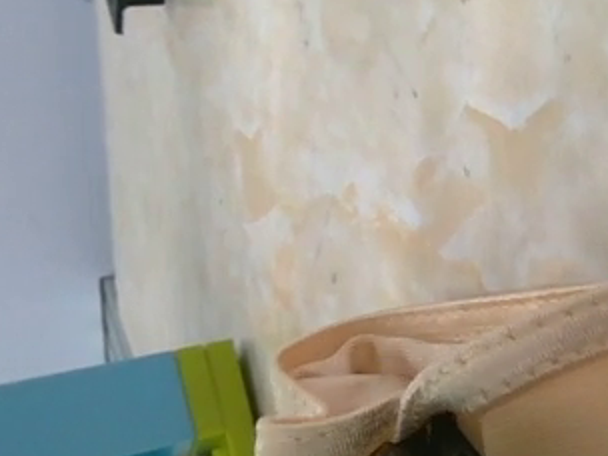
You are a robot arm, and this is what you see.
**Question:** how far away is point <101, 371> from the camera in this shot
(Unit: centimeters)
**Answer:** approx. 29.3 centimeters

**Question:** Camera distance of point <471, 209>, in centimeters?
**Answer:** approx. 14.7 centimeters

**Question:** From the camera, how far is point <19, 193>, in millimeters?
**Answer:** approx. 659 millimeters

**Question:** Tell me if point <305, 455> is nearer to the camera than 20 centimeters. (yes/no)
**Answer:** yes

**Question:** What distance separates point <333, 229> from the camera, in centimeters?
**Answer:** approx. 21.3 centimeters

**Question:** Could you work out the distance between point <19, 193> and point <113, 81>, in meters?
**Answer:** approx. 0.163 meters

